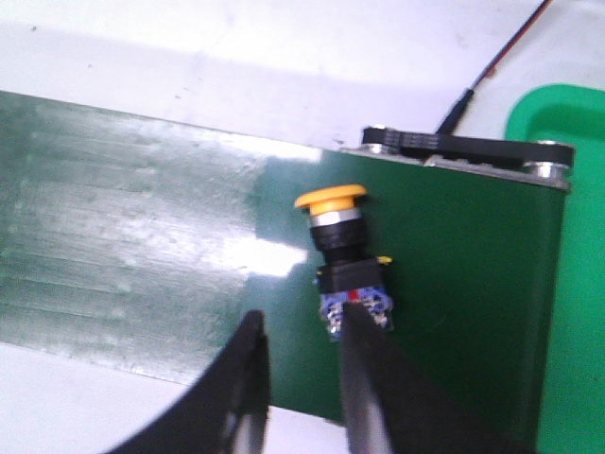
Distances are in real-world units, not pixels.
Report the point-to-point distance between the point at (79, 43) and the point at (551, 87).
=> approximately 338mm
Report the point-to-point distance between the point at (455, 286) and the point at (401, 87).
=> approximately 158mm
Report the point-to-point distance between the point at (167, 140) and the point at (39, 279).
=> approximately 107mm
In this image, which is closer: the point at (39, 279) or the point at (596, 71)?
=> the point at (39, 279)
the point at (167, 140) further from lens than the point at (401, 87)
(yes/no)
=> no
